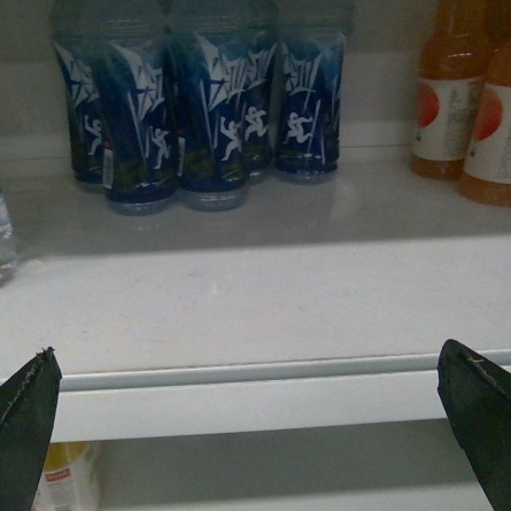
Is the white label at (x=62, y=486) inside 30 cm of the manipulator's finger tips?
No
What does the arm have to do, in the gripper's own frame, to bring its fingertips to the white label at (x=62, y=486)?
14.3 cm to the left, 32.9 cm down, 19.4 cm forward
